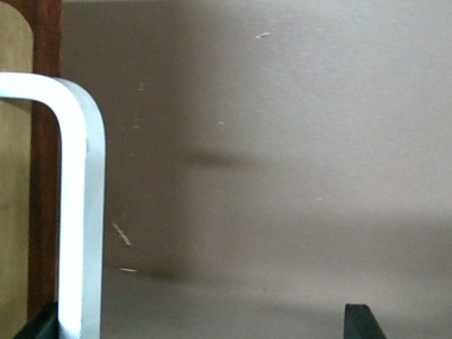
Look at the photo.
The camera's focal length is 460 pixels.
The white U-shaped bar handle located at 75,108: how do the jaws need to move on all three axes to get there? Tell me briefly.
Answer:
Roughly 1.4 inches to the left, 2.9 inches up and 1.1 inches back.
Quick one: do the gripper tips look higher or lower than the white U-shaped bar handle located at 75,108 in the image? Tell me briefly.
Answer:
In the image, the gripper tips appear lower than the white U-shaped bar handle located at 75,108.
